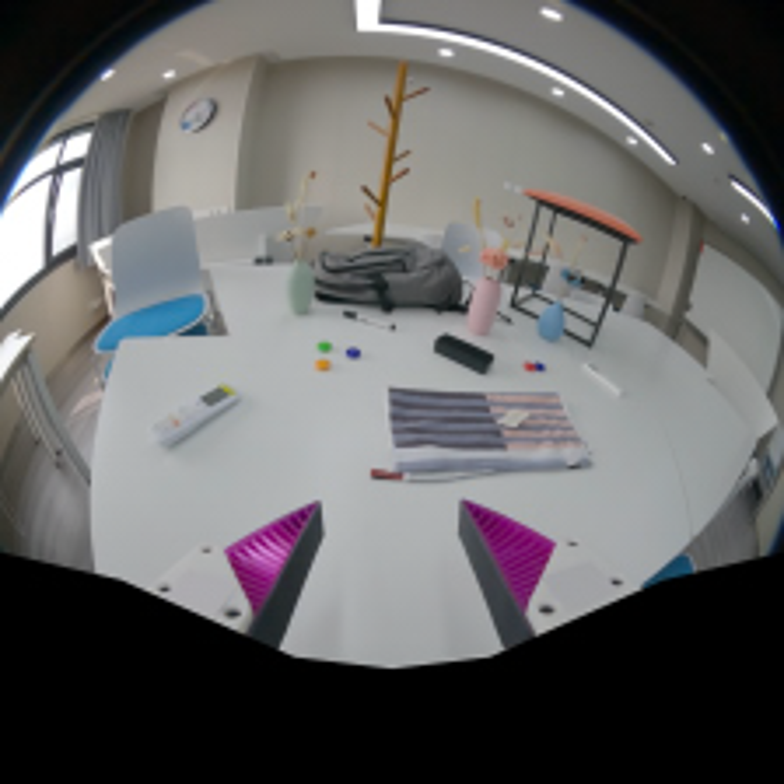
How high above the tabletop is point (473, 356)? about 1.2 inches
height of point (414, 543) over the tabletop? about 0.0 inches
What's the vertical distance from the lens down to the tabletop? about 12.8 inches
